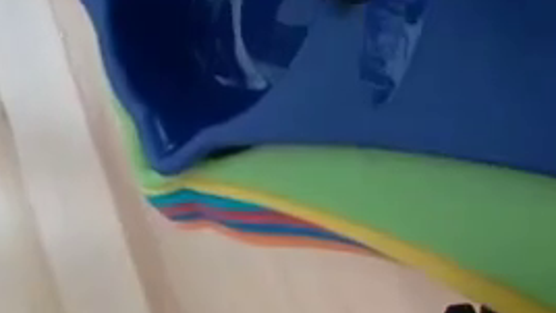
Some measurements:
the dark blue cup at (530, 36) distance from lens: 0.078 metres
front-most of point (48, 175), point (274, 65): point (274, 65)
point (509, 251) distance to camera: 0.081 metres
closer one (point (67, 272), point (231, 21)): point (231, 21)
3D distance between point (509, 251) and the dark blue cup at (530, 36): 0.027 metres
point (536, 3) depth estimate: 0.078 metres
